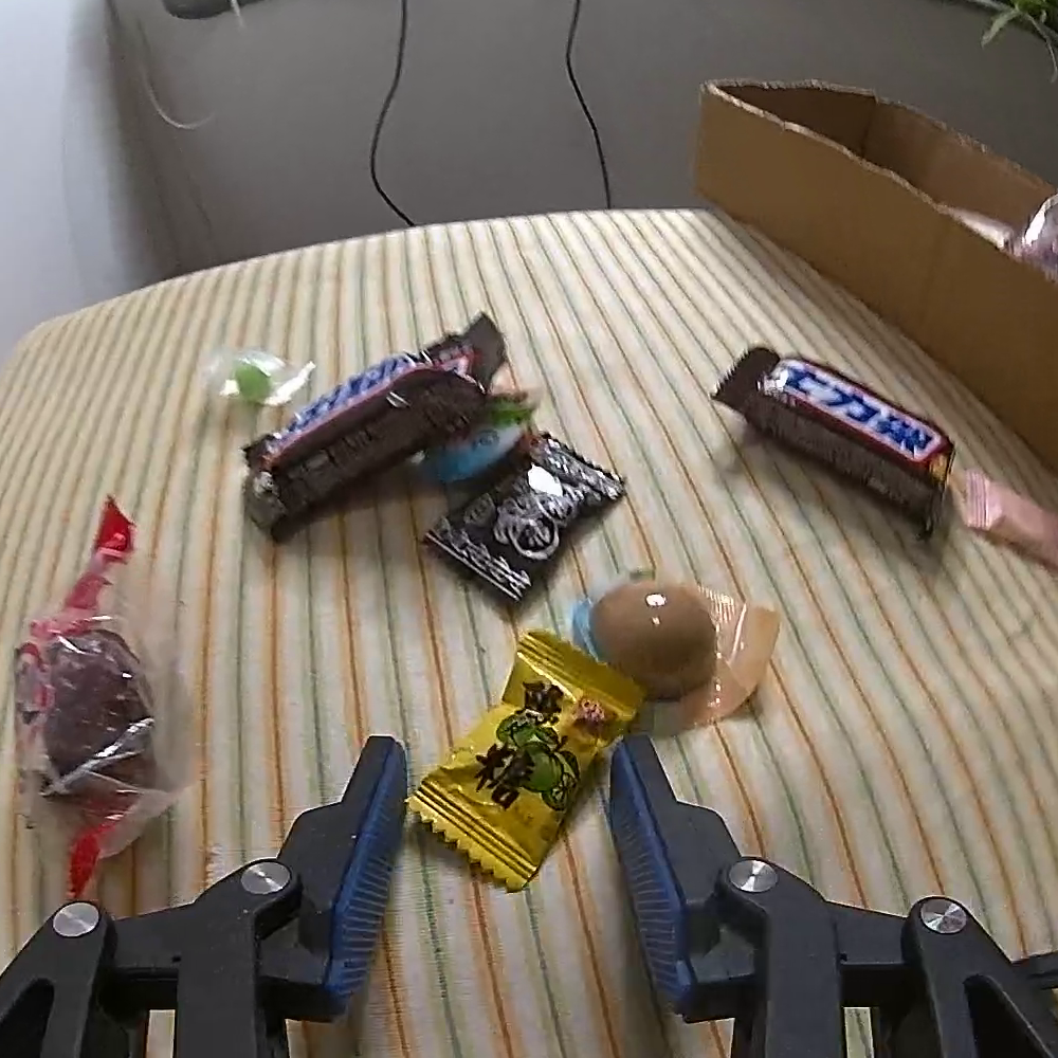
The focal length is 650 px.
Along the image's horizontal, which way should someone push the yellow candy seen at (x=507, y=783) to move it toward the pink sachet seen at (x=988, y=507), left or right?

right

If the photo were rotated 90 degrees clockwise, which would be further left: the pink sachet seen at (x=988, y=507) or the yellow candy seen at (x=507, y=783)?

the yellow candy

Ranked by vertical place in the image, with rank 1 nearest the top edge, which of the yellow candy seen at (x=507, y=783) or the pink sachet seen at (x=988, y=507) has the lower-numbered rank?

the pink sachet

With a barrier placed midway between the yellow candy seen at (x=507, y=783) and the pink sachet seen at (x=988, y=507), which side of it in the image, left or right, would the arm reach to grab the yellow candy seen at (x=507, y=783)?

left

